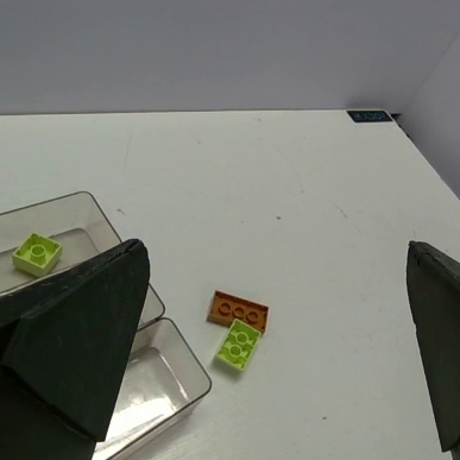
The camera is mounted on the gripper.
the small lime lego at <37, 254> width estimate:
1.5 inches
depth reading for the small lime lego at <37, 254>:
18.1 inches
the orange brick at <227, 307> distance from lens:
20.1 inches
